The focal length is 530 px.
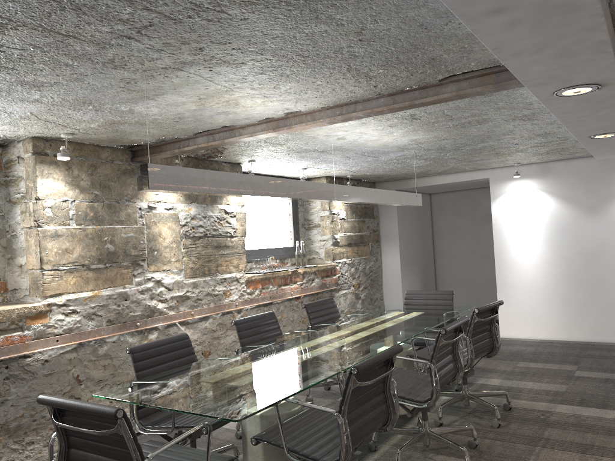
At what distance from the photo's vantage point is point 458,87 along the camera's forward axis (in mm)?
2733

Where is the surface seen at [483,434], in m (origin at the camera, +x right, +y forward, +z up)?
(1.18, 3.57, -1.37)

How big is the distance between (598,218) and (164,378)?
5380 millimetres

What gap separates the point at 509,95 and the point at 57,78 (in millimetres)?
2410

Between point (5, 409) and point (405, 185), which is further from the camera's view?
point (405, 185)

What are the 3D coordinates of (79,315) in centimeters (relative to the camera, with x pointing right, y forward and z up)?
(-155, 362, -58)

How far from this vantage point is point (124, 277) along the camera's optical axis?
3.94 meters

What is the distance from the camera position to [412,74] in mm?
2596

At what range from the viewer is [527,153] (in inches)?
222

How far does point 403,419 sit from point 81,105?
3.03m

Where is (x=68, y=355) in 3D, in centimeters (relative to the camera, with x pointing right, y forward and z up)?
(-159, 353, -83)

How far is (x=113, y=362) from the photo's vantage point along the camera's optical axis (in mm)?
3799

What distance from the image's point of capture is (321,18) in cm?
188

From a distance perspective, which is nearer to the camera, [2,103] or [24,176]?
[2,103]

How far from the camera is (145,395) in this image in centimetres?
243

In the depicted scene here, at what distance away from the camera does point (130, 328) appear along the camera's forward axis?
3.93 metres

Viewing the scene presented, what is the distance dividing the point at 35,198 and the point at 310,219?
369cm

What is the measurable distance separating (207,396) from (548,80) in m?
2.05

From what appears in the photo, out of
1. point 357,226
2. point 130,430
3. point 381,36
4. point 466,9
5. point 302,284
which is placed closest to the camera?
point 466,9

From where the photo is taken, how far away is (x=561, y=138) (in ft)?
15.7

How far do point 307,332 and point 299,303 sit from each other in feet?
6.51

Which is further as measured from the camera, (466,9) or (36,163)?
(36,163)

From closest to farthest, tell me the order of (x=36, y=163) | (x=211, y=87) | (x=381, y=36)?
1. (x=381, y=36)
2. (x=211, y=87)
3. (x=36, y=163)
